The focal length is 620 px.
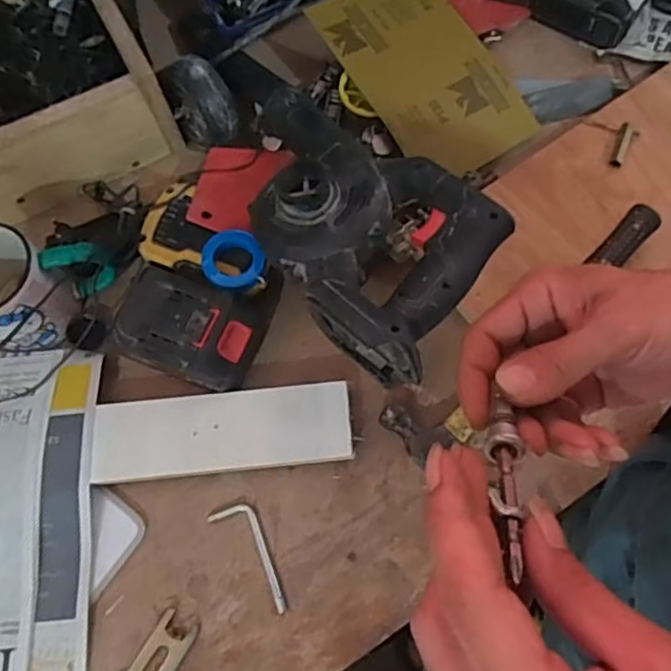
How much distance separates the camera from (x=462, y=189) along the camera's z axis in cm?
46.0

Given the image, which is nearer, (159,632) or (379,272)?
(159,632)

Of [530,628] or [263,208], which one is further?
[263,208]

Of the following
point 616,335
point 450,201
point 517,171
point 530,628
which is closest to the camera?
point 530,628

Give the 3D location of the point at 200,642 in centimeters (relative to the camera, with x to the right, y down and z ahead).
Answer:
(-9.7, 22.2, 49.8)

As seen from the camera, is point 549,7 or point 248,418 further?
point 549,7

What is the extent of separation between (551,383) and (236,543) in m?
0.317

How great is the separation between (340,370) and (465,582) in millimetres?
338

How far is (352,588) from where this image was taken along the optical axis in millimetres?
502

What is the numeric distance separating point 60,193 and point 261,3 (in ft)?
0.938

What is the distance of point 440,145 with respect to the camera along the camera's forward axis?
0.585 m

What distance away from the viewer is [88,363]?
54.5 centimetres

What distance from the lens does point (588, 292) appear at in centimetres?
30.5

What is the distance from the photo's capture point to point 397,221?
1.853 ft

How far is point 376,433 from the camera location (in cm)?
53.3

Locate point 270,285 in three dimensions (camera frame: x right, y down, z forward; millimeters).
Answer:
(-54, -47, 548)

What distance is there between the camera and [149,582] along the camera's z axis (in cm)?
51.1

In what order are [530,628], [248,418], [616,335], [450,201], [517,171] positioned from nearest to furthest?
[530,628]
[616,335]
[450,201]
[248,418]
[517,171]

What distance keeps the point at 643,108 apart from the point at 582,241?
0.163 m

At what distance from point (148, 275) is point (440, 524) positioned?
15.49 inches

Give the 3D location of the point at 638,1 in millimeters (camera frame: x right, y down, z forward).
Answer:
(318, -351, 597)

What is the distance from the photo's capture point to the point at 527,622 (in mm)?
205

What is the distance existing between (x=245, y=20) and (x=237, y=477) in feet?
1.494
